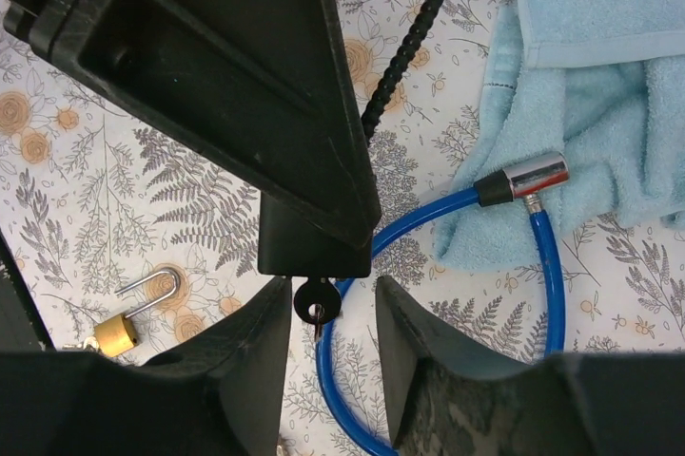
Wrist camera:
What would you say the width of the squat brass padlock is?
The breadth of the squat brass padlock is about 1.2 inches.
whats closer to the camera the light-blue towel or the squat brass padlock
In the depth comparison of the light-blue towel and the squat brass padlock, the closer one is the light-blue towel.
